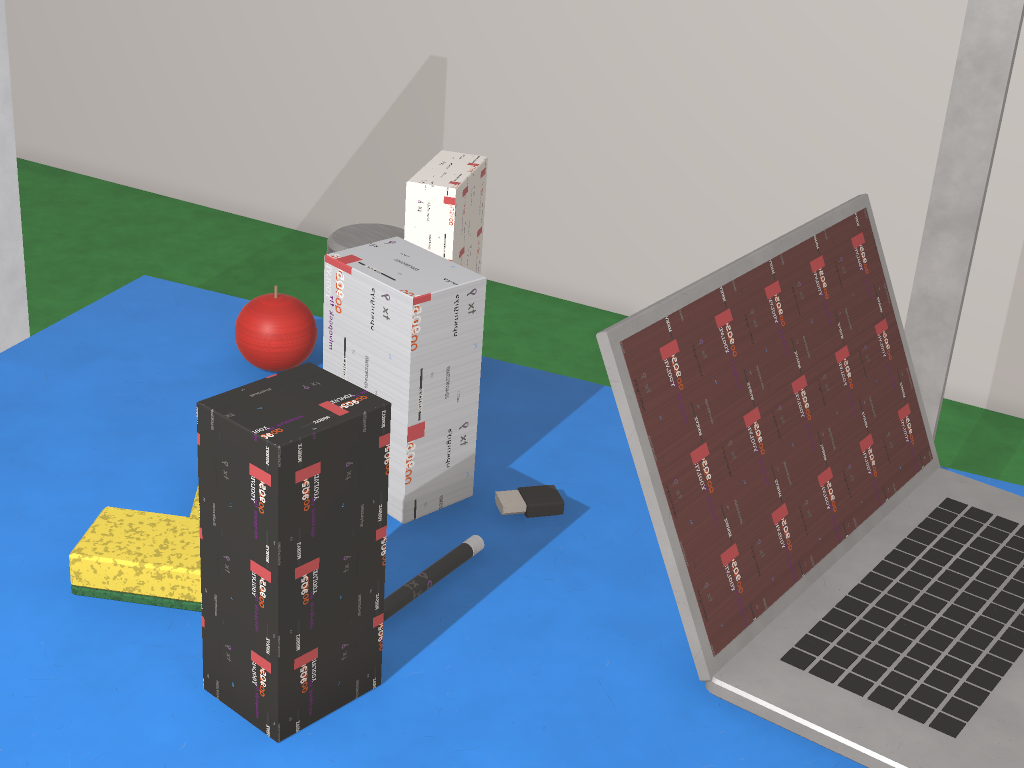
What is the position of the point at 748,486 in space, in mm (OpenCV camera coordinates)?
(148, 64, 962)

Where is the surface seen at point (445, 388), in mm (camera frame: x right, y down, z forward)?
(-45, 3, 1041)

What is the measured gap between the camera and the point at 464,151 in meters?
3.779

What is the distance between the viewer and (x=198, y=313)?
4.461 ft

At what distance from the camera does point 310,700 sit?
0.854 m

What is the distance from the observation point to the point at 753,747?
2.856 ft

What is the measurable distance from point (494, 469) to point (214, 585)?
337 millimetres

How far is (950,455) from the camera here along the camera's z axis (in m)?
3.184

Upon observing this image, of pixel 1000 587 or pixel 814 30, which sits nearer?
pixel 1000 587

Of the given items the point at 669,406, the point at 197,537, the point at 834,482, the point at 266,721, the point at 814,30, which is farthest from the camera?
the point at 814,30

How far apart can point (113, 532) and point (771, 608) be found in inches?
16.42

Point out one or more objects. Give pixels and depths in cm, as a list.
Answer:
- marker [431, 575]: 98.9 cm
- plug [530, 501]: 108.0 cm

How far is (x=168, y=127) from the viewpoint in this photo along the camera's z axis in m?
4.186

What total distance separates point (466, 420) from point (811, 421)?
23.5 cm

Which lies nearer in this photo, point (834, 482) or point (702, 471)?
point (702, 471)

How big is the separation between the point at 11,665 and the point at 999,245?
8.994ft

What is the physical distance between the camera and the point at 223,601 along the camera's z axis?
842 millimetres

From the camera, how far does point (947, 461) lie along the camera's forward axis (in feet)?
10.364
